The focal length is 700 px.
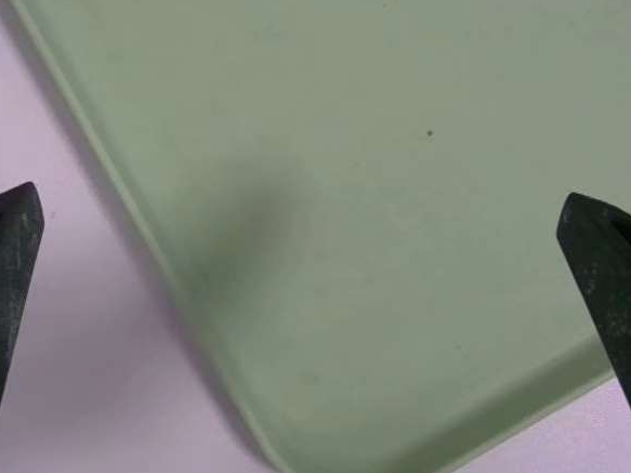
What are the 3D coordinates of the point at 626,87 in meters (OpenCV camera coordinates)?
(0.094, -0.045, 0.221)

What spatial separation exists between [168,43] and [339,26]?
0.050 meters

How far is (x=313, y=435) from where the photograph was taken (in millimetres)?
210

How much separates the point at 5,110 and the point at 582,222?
15.7 cm

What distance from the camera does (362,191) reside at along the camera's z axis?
0.210m

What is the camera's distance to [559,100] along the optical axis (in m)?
0.218

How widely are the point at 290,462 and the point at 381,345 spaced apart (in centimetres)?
4.4

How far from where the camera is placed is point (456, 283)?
0.215m

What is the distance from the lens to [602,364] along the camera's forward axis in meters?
0.217

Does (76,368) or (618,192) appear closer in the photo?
(76,368)

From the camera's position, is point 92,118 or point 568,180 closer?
point 92,118

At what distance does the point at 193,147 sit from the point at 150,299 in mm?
46

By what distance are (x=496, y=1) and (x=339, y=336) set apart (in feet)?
0.362

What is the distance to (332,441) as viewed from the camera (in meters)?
0.211

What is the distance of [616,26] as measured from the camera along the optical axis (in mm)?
220

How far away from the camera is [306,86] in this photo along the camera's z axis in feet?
0.676

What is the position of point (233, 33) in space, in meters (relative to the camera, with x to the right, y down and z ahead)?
(-0.024, -0.059, 0.202)

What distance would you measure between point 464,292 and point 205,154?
0.088 m

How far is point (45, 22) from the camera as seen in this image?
19.3cm

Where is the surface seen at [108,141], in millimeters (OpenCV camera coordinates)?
(-60, -28, 198)
